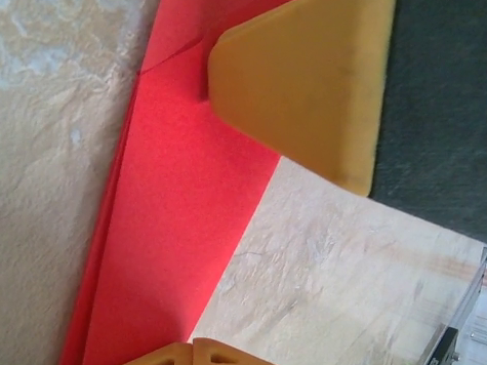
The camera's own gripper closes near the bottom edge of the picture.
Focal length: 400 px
Need to align with the red paper at pixel x=189, y=178: what's my horizontal and vertical correction? No need to be exact. -> I'd say 0.00 m to the left and 0.04 m up.
With 0.03 m more along my pointing direction, would I still be short of the red paper at pixel x=189, y=178? -> no
